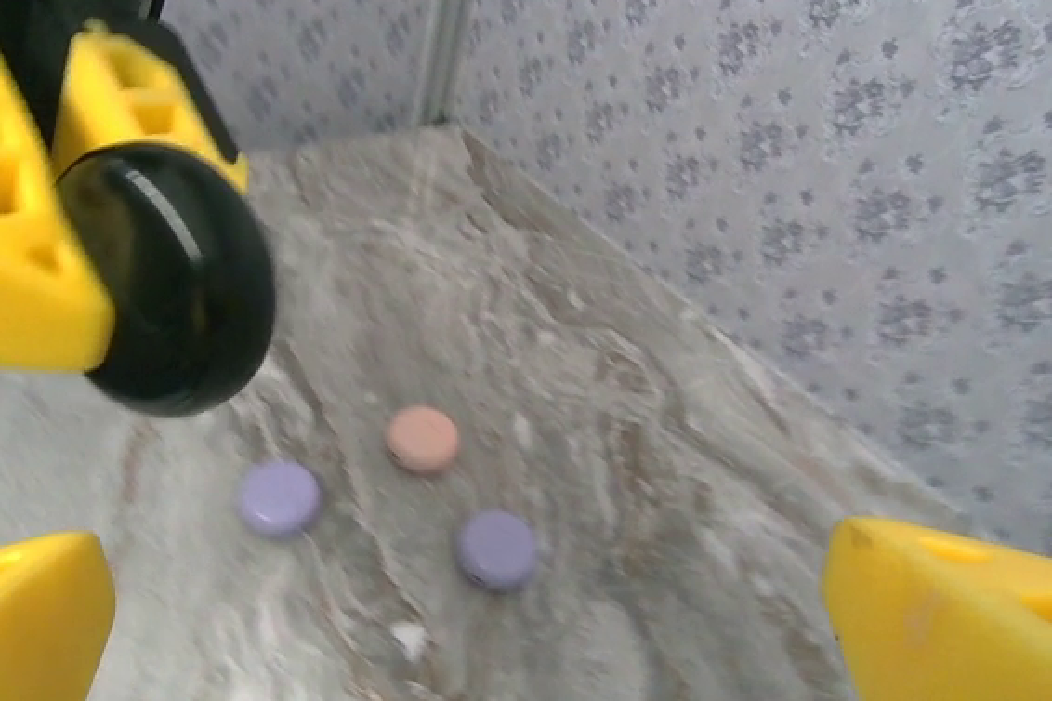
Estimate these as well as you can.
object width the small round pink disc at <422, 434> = 4.8 cm
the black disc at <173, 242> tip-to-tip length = 4.7 cm
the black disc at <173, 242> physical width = 2.7 cm
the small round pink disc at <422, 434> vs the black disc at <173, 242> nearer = the black disc
